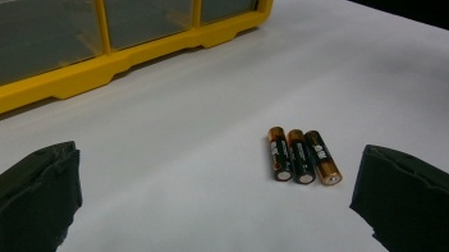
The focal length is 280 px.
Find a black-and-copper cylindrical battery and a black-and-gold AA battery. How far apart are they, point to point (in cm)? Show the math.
Black-and-copper cylindrical battery: at (282, 165), depth: about 20.8 cm
Black-and-gold AA battery: at (330, 177), depth: about 20.3 cm
Gap across the image: about 3.5 cm
Depth gap = 20.8 - 20.3 = 0.5 cm
Total distance = sqrt(gap across the image^2 + depth gap^2) = sqrt(3.5^2 + 0.5^2) = 3.5 cm
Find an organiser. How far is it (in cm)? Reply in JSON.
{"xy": [22, 46], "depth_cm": 23.1}
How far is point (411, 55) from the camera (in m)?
0.39
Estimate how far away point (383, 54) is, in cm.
38.3
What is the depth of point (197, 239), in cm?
17.6
